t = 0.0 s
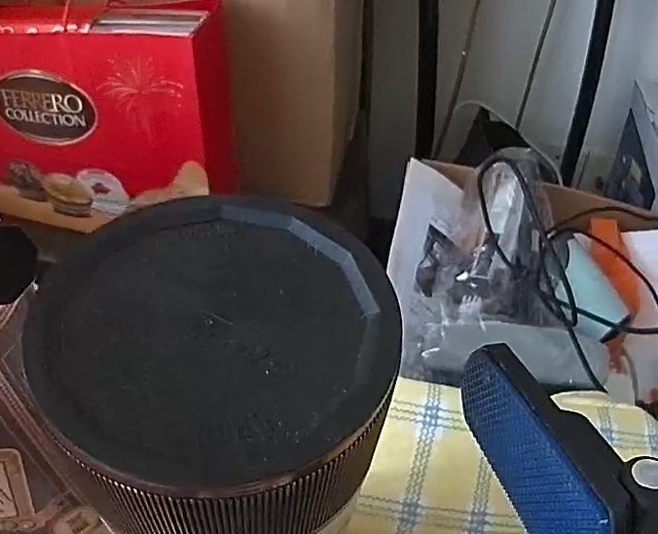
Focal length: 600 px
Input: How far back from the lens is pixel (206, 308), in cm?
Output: 9.8 cm.
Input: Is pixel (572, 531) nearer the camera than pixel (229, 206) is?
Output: Yes.
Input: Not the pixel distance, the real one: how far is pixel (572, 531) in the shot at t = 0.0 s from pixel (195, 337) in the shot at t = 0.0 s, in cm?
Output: 6.6 cm.
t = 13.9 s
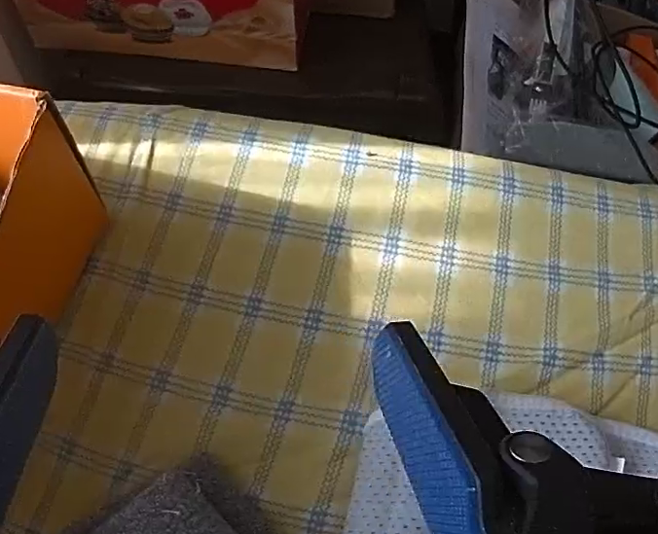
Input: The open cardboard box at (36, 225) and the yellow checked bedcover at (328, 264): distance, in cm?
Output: 14.1 cm.
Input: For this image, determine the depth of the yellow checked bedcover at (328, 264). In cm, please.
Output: 29.8 cm.
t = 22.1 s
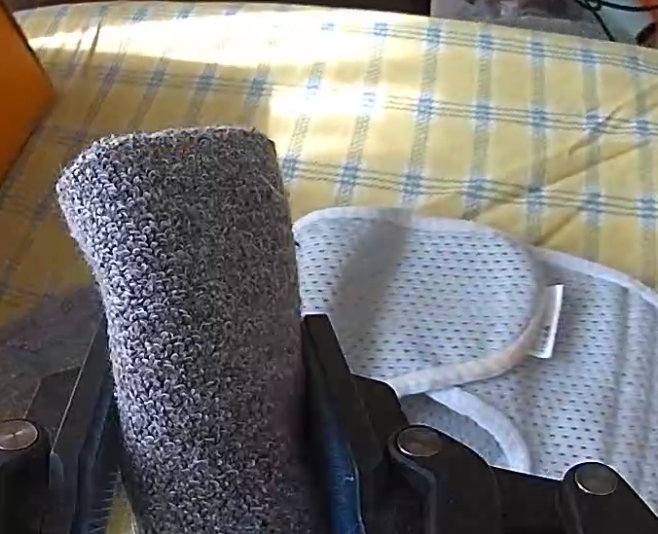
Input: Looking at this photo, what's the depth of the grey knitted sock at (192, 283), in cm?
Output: 8.7 cm.
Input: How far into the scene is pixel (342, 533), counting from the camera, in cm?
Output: 8.0 cm.
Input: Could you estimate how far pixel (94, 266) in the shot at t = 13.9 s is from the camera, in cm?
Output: 29.0 cm.
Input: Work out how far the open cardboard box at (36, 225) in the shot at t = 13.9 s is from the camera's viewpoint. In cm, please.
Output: 22.7 cm.
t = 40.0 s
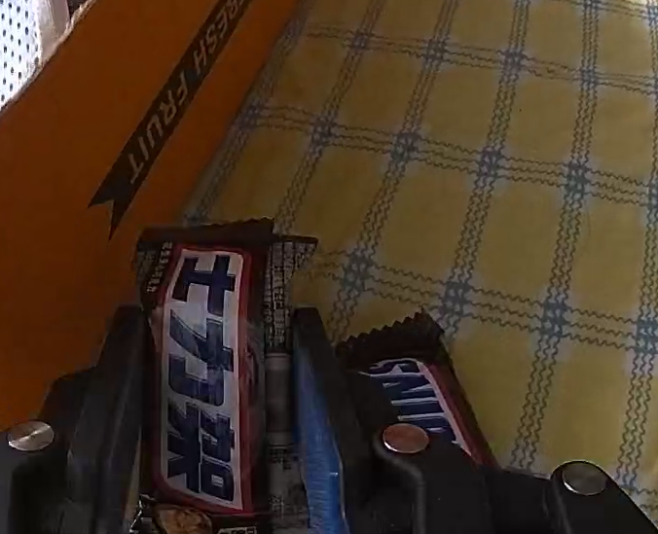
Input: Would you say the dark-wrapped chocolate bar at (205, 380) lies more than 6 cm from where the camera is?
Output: Yes.
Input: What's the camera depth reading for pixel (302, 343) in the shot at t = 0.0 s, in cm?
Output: 9.4 cm.
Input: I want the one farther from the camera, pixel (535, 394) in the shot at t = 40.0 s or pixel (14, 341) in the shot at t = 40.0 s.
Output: Pixel (535, 394) in the shot at t = 40.0 s.
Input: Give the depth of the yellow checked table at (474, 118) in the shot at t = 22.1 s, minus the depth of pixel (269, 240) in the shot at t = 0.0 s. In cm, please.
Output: 17.1 cm.
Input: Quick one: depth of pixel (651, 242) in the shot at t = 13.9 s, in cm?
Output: 30.5 cm.
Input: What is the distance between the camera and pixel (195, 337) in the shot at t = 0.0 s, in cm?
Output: 9.3 cm.
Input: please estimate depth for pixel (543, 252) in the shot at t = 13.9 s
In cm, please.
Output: 30.4 cm.
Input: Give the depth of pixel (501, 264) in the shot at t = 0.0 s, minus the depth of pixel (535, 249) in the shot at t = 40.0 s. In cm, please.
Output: 33.8 cm.
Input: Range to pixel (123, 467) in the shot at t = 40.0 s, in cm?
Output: 7.9 cm.
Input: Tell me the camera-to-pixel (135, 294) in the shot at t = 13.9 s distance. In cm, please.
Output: 28.6 cm.
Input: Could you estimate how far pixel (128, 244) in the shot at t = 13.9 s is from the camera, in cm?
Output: 29.8 cm.
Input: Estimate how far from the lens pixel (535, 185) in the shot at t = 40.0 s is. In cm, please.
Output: 17.9 cm.
